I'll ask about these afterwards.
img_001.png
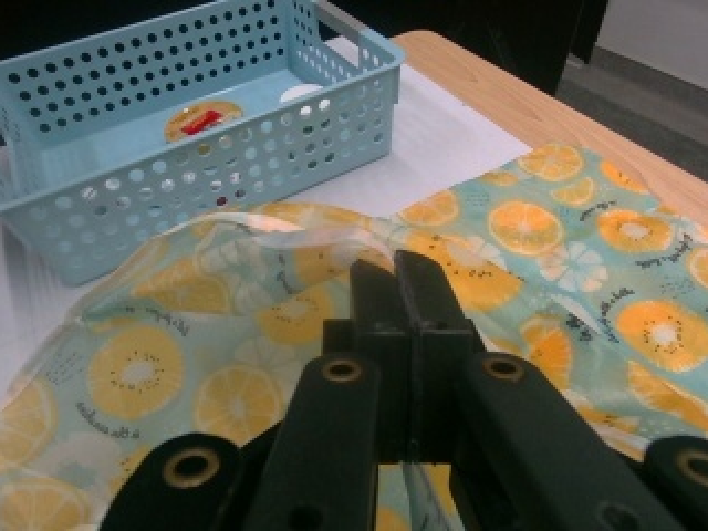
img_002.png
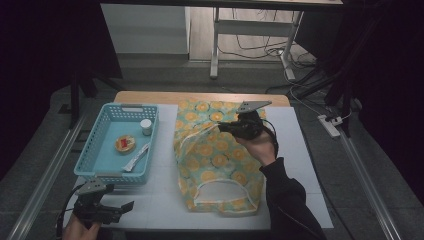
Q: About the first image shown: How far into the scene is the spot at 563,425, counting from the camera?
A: 6.0 cm
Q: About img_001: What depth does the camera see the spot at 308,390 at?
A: 6.8 cm
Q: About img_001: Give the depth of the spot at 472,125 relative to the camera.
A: 42.8 cm
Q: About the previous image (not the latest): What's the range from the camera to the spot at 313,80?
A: 48.5 cm
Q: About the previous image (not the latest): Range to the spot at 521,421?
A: 6.1 cm
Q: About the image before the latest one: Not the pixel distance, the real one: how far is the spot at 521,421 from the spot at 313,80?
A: 47.6 cm
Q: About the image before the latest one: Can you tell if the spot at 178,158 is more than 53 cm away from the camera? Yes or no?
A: no
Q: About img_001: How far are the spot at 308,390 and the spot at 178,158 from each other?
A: 27.5 cm
